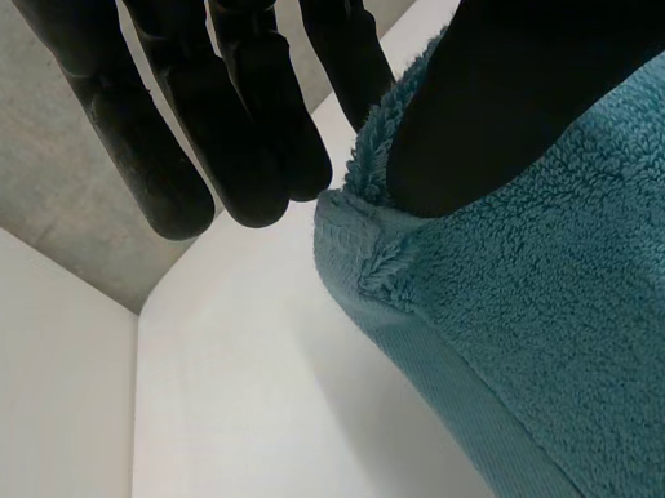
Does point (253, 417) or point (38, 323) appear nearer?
point (253, 417)

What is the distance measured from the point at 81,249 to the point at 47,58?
211mm

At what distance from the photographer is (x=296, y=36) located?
570 mm

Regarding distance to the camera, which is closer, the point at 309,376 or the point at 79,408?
the point at 309,376

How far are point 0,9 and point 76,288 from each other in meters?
0.292

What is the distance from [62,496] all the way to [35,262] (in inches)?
11.67

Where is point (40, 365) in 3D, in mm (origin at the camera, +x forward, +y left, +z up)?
(398, 234, -94)

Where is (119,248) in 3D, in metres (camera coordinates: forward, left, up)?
(0.592, 0.253, 0.001)

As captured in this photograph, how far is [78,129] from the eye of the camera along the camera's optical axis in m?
0.532

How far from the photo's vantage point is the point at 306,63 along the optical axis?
0.585 meters

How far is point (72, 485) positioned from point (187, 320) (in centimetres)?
17.5

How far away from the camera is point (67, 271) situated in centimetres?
56.6

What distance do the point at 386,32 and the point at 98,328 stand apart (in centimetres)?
46.3

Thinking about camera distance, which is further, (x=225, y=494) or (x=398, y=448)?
(x=225, y=494)

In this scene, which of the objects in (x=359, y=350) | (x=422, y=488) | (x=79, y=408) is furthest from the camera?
(x=79, y=408)

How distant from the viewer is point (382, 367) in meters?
0.249

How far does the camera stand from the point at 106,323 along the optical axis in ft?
1.763

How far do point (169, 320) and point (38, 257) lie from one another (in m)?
0.173

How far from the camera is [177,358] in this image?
43.7 cm

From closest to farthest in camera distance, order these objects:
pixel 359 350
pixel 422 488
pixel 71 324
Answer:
1. pixel 422 488
2. pixel 359 350
3. pixel 71 324

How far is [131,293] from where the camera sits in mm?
613

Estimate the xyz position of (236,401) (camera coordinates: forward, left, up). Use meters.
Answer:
(0.325, 0.061, -0.098)

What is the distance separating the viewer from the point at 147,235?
1.952 feet
